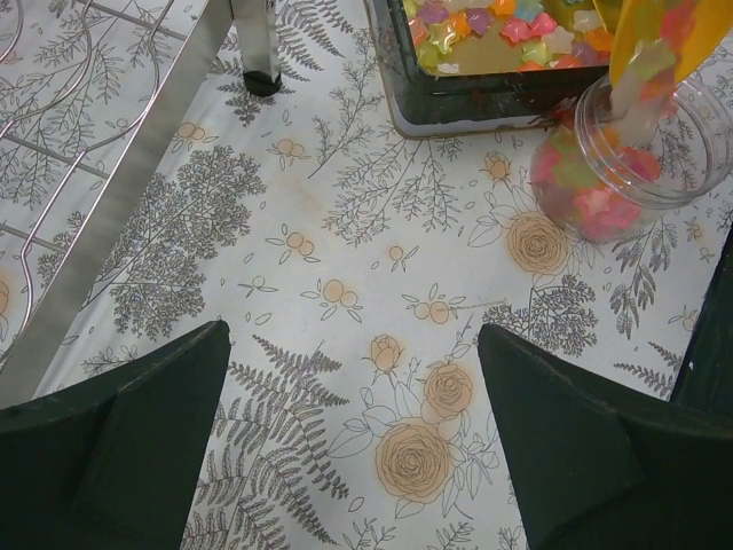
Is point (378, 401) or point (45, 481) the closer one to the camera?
point (45, 481)

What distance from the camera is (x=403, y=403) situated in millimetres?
239

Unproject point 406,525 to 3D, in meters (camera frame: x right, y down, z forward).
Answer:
(0.024, 0.123, 0.223)

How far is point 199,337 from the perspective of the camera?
12.7 centimetres

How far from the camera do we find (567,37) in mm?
309

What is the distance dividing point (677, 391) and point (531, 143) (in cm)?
17.4

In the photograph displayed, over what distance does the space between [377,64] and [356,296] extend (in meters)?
0.159

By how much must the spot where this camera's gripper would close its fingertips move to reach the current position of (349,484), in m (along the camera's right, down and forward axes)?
(-0.002, 0.085, 0.076)

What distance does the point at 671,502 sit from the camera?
59mm

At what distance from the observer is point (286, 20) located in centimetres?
29.9

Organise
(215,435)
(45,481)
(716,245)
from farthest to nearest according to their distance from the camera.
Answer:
(716,245) → (215,435) → (45,481)

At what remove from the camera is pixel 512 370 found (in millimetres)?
119

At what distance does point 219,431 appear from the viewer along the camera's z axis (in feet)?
0.739

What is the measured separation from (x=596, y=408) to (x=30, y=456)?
89 mm

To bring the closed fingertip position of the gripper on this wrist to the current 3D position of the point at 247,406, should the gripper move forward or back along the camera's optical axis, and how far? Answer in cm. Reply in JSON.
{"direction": "forward", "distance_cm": 8.1}

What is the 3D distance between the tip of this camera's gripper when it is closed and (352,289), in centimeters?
10.4

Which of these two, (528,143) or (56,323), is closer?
(56,323)

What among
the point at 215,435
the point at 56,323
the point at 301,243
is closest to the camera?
the point at 56,323

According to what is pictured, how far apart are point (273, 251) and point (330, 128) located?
0.288 feet

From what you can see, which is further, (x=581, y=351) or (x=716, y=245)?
(x=716, y=245)

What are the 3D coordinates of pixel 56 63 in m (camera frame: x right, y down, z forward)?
(-0.184, -0.132, 0.272)

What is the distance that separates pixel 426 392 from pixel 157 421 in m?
0.168

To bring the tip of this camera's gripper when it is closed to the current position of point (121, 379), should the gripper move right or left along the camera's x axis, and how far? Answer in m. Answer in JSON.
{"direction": "left", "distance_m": 0.048}

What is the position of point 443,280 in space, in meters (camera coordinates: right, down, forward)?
(0.050, 0.001, 0.261)

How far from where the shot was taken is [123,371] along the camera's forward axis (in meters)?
0.099

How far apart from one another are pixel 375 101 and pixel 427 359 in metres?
0.166

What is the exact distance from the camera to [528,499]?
107 millimetres
